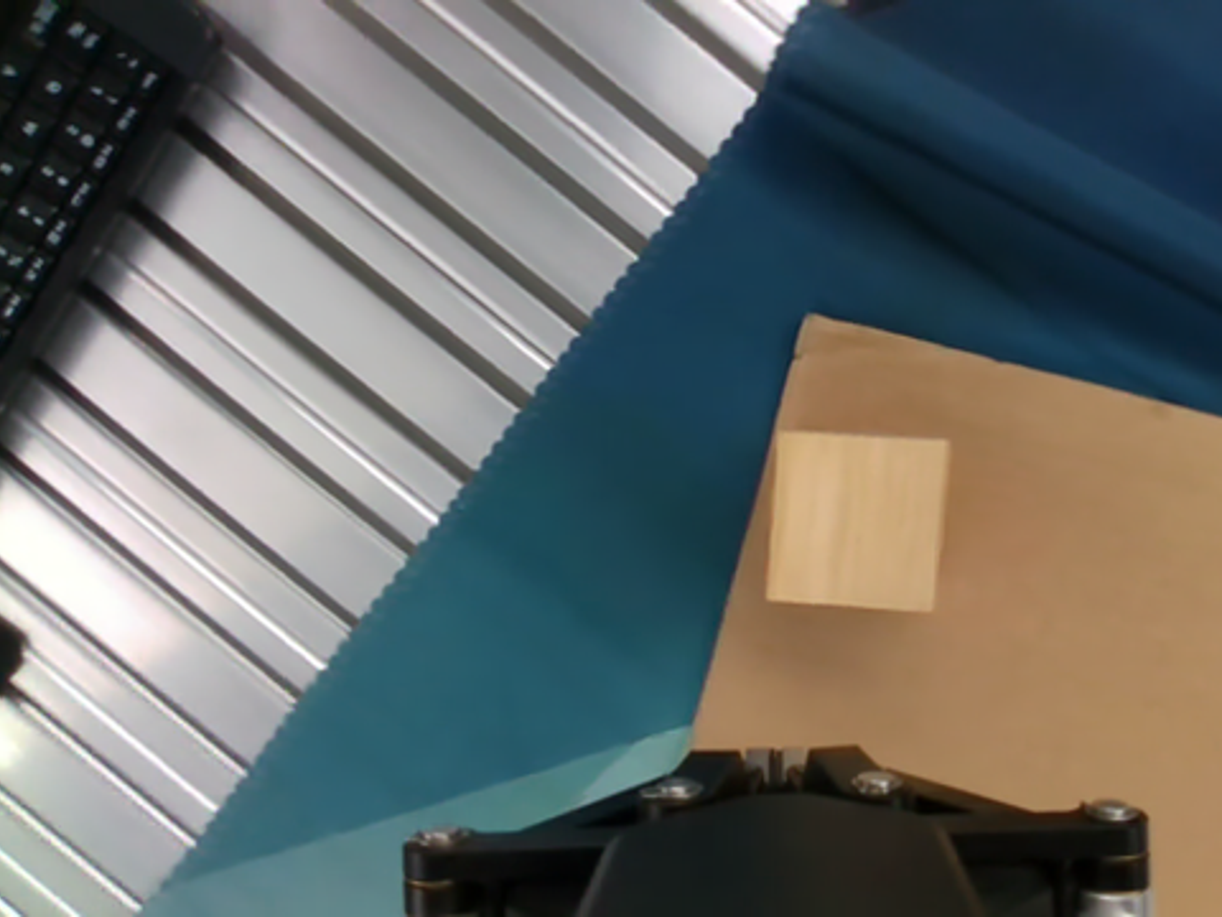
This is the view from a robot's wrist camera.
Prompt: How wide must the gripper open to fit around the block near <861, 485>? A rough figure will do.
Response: 60mm

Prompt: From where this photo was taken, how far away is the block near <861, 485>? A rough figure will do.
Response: 401mm

